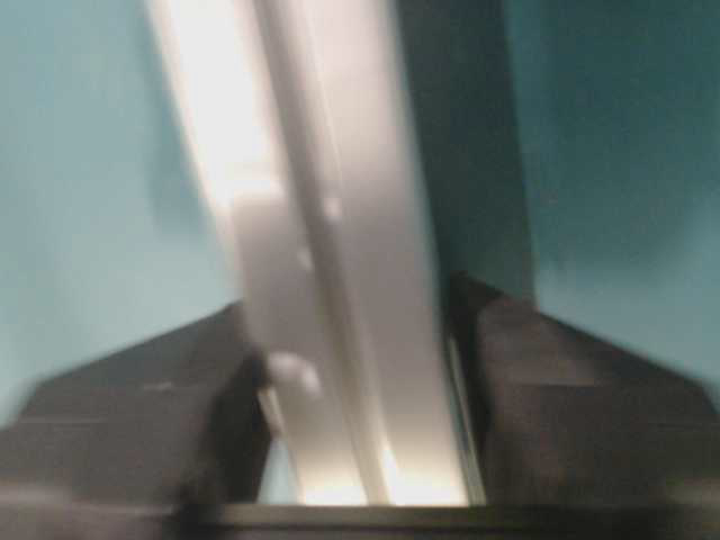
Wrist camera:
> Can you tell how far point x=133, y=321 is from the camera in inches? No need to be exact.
7 inches.
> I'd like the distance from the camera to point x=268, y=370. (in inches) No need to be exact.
5 inches.
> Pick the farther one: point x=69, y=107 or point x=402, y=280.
Point x=69, y=107.
